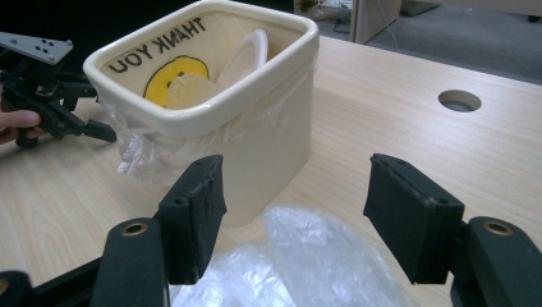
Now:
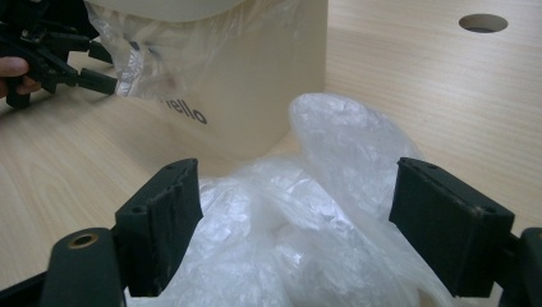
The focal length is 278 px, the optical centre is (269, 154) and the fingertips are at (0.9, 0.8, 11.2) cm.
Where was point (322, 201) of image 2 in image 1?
[284, 303]
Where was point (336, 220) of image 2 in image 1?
out of view
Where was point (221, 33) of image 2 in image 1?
[210, 143]
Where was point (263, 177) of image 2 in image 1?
[237, 273]
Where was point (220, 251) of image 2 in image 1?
out of view
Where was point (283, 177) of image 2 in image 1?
[254, 273]
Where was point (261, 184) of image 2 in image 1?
[234, 282]
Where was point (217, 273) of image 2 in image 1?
out of view
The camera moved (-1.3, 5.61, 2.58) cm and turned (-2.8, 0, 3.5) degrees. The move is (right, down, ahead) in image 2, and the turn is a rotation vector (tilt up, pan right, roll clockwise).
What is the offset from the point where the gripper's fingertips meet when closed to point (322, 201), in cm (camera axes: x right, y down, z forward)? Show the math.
In image 1: (284, 303)
Lens distortion: small
Corrected for the turn = (284, 303) rotated by (2.8, 0, -3.5) degrees = (292, 285)
Disparity in y = 285 − 201 = 84 px
Pixels from centre = 285 − 154 = 131 px
Depth = (focal length × move down − pixels from centre × move ahead) / disparity = (278 × 5.61 − 131 × 2.58) / 84 = (1559.58 − 337.98) / 84 = 1221.6 / 84 = 14.5 cm
Right of the camera = (x − centre x) × depth / focal length = (322 − 269) × 14.5 / 278 = 2.8 cm
Down from the camera = (y − centre y) × depth / focal length = (201 − 154) × 14.5 / 278 = 2.5 cm
Offset = (right, down, depth) − fingertips = (2.8, 2.5, 14.5) − (0.9, 0.8, 11.2) = (1.9, 1.7, 3.3) cm
Between the fingers? no
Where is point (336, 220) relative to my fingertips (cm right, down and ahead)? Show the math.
In image 1: out of view, so can't triangulate
Estimated depth ≈ 13.5 cm
Right of the camera = (x − centre x) × depth / focal length = (336 − 269) × 13.5 / 278 = 3.3 cm
Down from the camera = (y − centre y) × depth / focal length = (220 − 154) × 13.5 / 278 = 3.2 cm
Offset = (right, down, depth) − fingertips = (3.3, 3.2, 13.5) − (0.9, 0.8, 11.2) = (2.4, 2.4, 2.3) cm
Between the fingers? no
